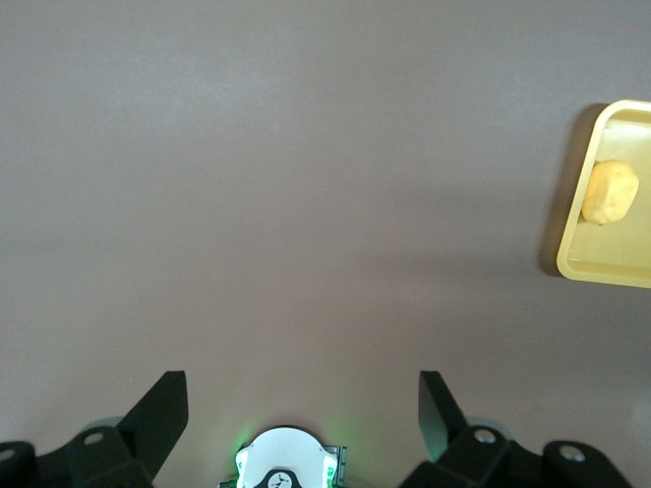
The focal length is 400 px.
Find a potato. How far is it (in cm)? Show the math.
Position in the image: (610, 191)
Edge pixels: (602, 225), (619, 160)
Apparent size = √((619 - 602)² + (225 - 160)²) = 67 px
Physical size ≈ 9.4 cm
Depth = focal length · physical size / apparent size = 400 · 9.4 / 67 = 56.1 cm
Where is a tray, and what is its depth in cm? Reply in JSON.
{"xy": [603, 260], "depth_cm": 61.7}
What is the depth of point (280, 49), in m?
0.552
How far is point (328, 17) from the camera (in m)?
0.539
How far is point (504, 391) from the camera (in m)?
0.683
